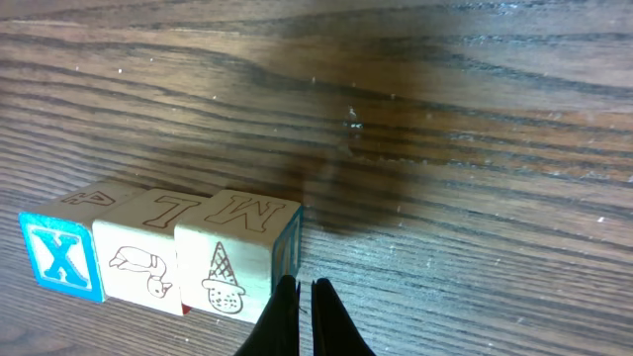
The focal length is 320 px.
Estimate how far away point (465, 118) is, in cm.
9.0
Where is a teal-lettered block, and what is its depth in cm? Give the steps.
Pixel: (55, 223)
Endpoints: (51, 289), (87, 187)
Size in the image = √((87 − 51)² + (289 − 187)²) = 108 px
Real size ≈ 3.8 cm
Depth = focal length × real size / size in the image = 320 × 3.8 / 108 = 11.3 cm
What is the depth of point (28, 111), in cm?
13.1
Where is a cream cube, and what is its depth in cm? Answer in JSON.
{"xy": [238, 238], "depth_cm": 8.9}
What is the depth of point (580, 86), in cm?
8.1
